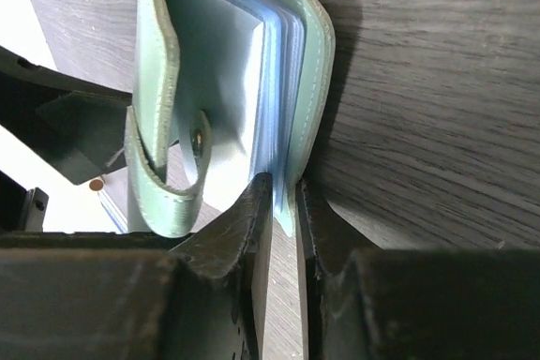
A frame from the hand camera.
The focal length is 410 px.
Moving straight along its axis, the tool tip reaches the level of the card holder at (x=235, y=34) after 29 mm.
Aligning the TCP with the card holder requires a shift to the left.
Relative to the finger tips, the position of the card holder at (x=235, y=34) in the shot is higher.
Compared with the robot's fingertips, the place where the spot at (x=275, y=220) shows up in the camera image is lower.
